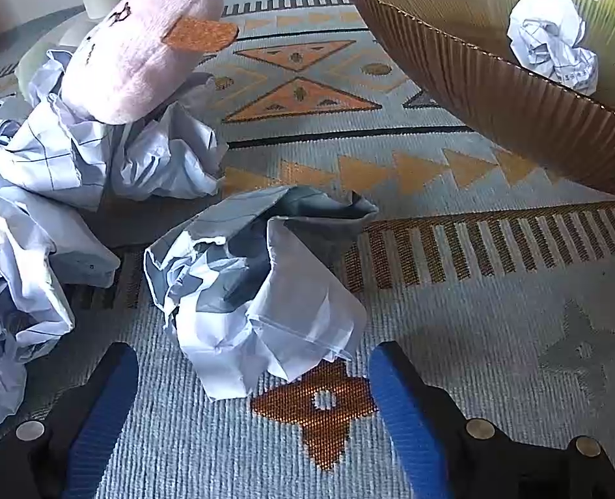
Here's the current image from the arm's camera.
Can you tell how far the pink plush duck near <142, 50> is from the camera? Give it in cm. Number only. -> 9.3
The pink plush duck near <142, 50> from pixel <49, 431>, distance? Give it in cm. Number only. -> 9.8
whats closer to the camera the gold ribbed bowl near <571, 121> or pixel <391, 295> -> gold ribbed bowl near <571, 121>
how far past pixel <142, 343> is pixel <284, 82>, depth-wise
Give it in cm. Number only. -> 9.4
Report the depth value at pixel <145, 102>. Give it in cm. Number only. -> 10.3
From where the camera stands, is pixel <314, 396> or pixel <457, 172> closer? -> pixel <314, 396>
